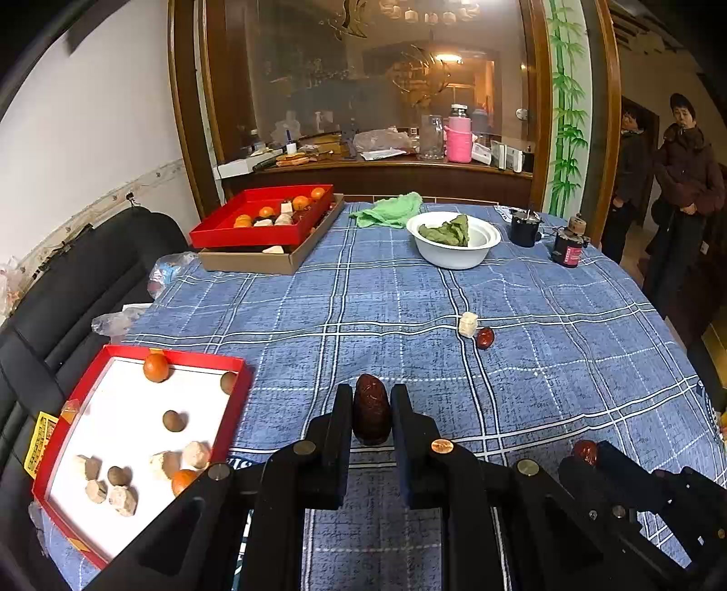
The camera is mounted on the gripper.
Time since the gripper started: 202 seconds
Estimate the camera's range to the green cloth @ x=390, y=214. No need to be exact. 554 mm
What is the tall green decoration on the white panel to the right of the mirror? It is a picture of green bamboo stalks with leaves.
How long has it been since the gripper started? 202 seconds
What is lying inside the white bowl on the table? Some green leaves
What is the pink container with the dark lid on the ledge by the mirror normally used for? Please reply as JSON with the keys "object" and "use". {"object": "pink flask", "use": "holding drinks"}
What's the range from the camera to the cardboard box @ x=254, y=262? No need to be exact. 435 mm
